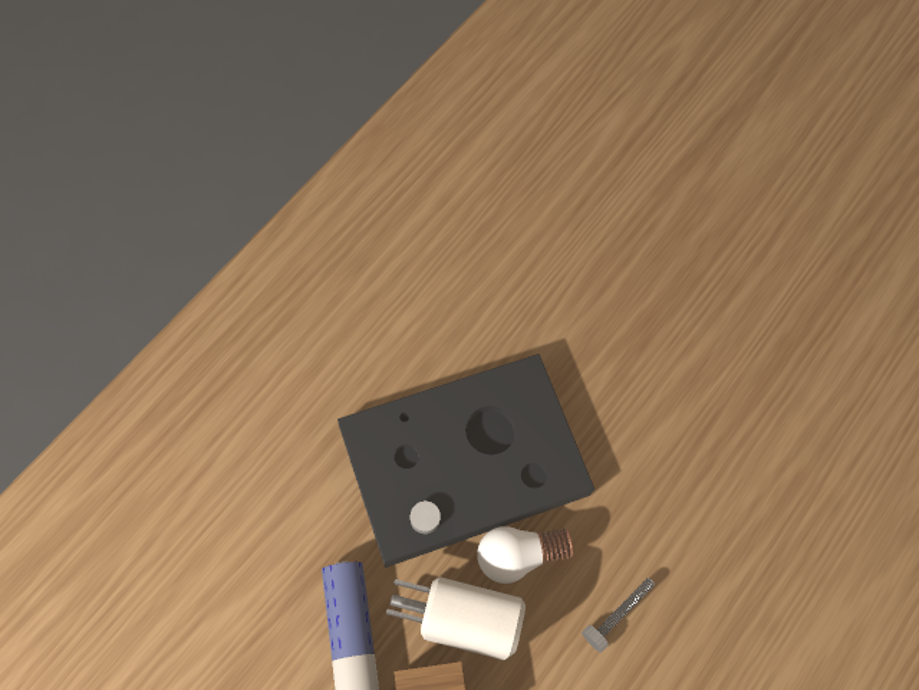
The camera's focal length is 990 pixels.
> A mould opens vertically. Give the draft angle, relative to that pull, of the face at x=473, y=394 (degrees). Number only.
90
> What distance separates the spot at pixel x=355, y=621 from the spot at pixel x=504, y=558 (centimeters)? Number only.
6.9
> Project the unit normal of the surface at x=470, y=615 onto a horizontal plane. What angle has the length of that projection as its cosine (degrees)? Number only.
89
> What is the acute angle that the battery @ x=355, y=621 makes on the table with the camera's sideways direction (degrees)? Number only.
81
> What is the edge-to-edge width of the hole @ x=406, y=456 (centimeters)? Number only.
1.1
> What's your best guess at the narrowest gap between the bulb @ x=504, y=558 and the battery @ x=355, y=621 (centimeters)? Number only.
5.1
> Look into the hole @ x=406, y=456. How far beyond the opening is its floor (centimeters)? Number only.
0.4
